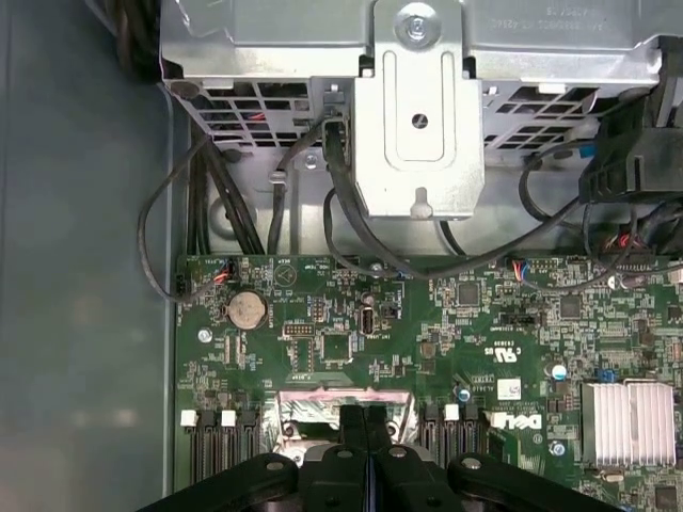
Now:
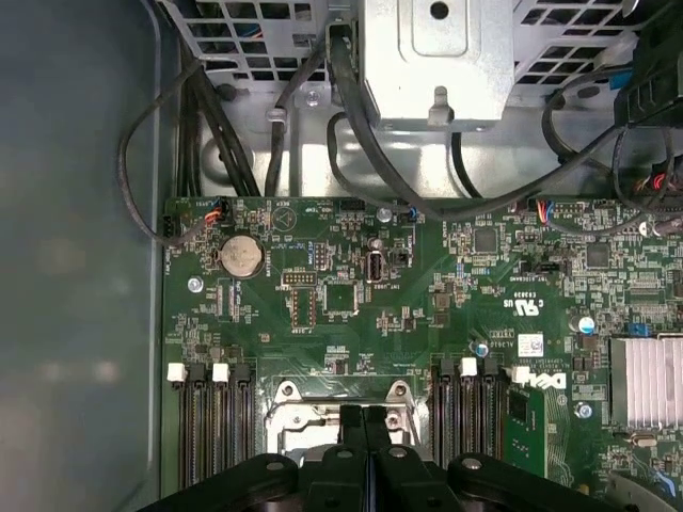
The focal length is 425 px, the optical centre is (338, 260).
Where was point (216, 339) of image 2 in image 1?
[223, 385]
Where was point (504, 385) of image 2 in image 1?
[484, 428]
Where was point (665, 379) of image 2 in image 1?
[630, 421]
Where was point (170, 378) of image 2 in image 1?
[183, 423]
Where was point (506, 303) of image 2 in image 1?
[487, 351]
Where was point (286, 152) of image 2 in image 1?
[287, 209]
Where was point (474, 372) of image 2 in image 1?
[456, 417]
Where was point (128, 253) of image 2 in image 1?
[146, 314]
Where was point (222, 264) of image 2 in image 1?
[229, 317]
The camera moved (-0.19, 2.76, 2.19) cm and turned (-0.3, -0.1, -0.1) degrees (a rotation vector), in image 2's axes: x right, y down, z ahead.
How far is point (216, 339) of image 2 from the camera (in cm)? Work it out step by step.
Same point in image 1: (223, 385)
Lens distortion: small
Without the rotation = (223, 385) rotated by (0.3, 0.1, 0.1) degrees = (224, 382)
Parallax in y = 382 - 339 = 43 px
Pixels from centre = 382 - 260 = 122 px
Depth = (focal length × move down - pixels from centre × move ahead) / parallax = (425 × 2.76 - 122 × 2.19) / 43 = (1173 - 267.18) / 43 = 905.82 / 43 = 21.1 cm
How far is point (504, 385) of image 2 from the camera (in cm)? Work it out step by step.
Same point in image 1: (484, 428)
Lens distortion: small
Without the rotation = (484, 428) rotated by (0.3, 0.1, 0.1) degrees = (484, 426)
Parallax in y = 426 - 385 = 41 px
Pixels from centre = 426 - 260 = 166 px
Depth = (focal length × move down - pixels from centre × move ahead) / parallax = (425 × 2.76 - 166 × 2.19) / 41 = (1173 - 363.54) / 41 = 809.46 / 41 = 19.7 cm
